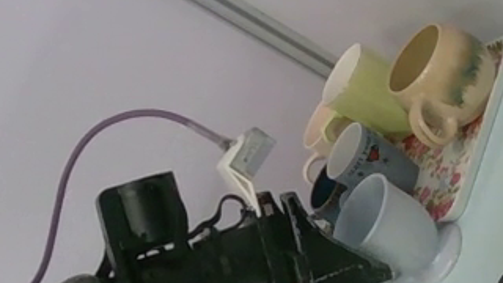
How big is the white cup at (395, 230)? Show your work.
True size ~ 12.2 cm
Endpoints: (346, 199), (452, 265)
Size in the image = sqrt((452 - 346)**2 + (265 - 199)**2) = 125 px
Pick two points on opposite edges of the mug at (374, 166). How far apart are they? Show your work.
True size ~ 10.1 cm
Endpoints: (334, 144), (412, 188)
Size in the image = sqrt((412 - 334)**2 + (188 - 144)**2) = 90 px
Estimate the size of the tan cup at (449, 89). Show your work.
True size ~ 11.1 cm
Endpoints: (405, 45), (477, 117)
Size in the image = sqrt((477 - 405)**2 + (117 - 45)**2) = 102 px
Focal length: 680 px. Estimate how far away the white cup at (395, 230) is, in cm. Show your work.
Distance = focal length * true size / size in the image = 680 * 12.2 / 125 = 66.4 cm
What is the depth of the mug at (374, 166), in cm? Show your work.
Distance = focal length * true size / size in the image = 680 * 10.1 / 90 = 76.3 cm
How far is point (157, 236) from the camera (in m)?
0.540
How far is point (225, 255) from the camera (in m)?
0.570
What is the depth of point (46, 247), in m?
0.848
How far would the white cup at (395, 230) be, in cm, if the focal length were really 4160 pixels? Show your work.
Distance = focal length * true size / size in the image = 4160 * 12.2 / 125 = 406.0 cm
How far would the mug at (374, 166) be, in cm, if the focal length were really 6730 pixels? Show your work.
Distance = focal length * true size / size in the image = 6730 * 10.1 / 90 = 755.3 cm
